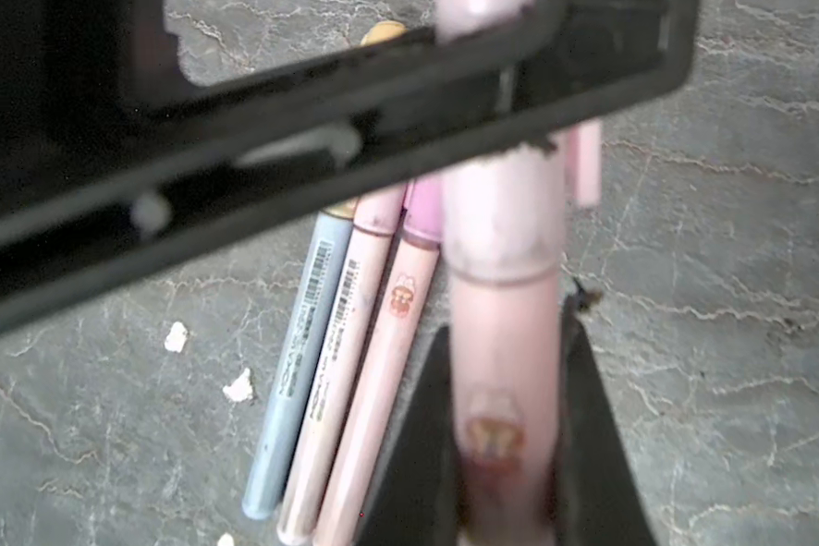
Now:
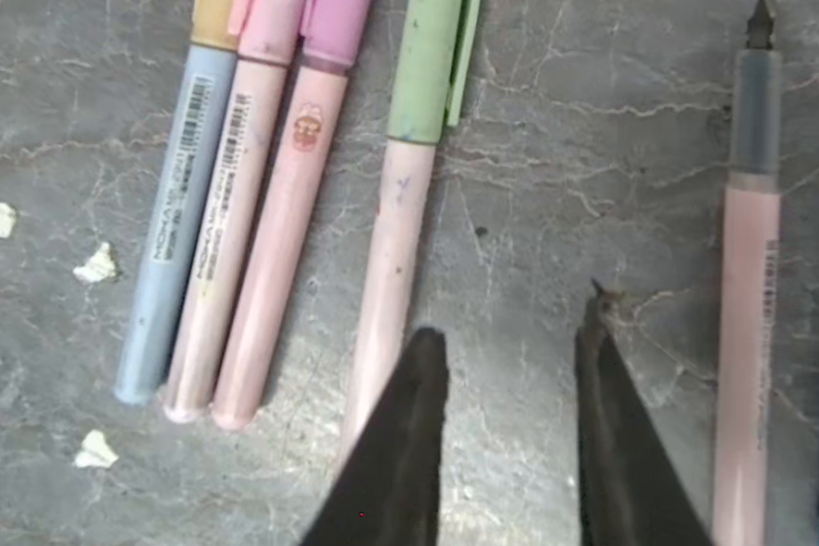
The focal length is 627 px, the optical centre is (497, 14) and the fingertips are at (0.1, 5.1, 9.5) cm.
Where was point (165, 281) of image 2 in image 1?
[286, 414]
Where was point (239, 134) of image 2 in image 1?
[349, 295]
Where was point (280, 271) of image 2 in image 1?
[374, 423]
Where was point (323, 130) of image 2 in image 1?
[416, 299]
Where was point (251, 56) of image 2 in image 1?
[363, 228]
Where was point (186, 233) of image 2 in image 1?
[304, 375]
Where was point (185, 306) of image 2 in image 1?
[299, 440]
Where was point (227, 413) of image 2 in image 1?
[324, 545]
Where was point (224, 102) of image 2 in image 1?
[340, 264]
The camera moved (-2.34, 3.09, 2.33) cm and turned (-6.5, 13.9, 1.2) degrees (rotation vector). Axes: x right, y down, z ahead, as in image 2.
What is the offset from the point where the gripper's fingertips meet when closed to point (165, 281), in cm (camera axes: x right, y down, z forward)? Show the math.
Same point in image 1: (286, 414)
Lens distortion: small, but non-square pixels can throw off triangulation
Depth by eye ≈ 15.1 cm
Right of the camera ≈ -8.0 cm
Down from the camera ≈ 6.0 cm
Offset = (right, down, depth) − fingertips = (-8.0, 6.0, 15.1) − (0.1, 5.1, 9.5) = (-8.1, 0.9, 5.6) cm
Is that point where the fingertips would close? no
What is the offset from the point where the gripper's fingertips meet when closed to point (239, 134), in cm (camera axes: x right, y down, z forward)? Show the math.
Same point in image 1: (349, 295)
Lens distortion: small, but non-square pixels can throw off triangulation
Depth by eye ≈ 15.4 cm
Right of the camera ≈ -6.4 cm
Down from the camera ≈ 2.8 cm
Offset = (right, down, depth) − fingertips = (-6.4, 2.8, 15.4) − (0.1, 5.1, 9.5) = (-6.5, -2.3, 5.9) cm
Is that point where the fingertips would close? no
